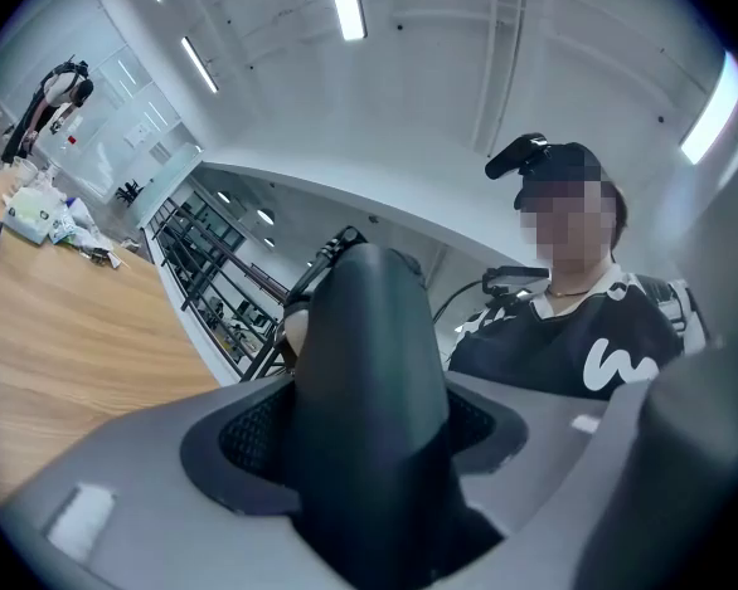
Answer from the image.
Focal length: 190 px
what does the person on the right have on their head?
they're wearing a dark cap with a device mounted on it.
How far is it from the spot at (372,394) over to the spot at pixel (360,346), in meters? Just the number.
0.02
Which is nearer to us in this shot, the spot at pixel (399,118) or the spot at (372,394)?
spot at (372,394)
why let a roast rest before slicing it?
so it keeps its juices
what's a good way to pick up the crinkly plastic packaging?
pinch a loose edge gently
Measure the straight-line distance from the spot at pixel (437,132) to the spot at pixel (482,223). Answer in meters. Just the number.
1.41
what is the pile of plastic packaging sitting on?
it's on the wooden table.
